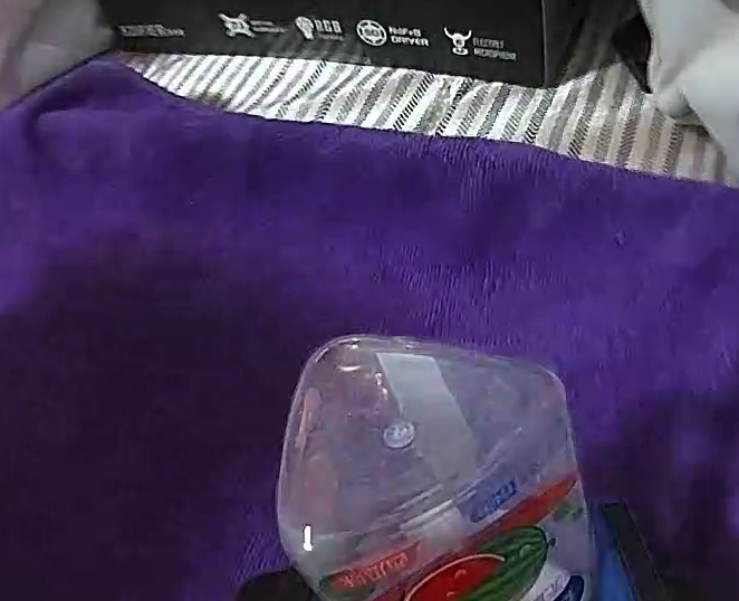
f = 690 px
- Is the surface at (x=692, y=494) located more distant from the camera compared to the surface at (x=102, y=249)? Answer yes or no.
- no
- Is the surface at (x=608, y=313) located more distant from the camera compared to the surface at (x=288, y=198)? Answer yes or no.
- no
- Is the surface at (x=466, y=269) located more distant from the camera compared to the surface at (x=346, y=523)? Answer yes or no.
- yes
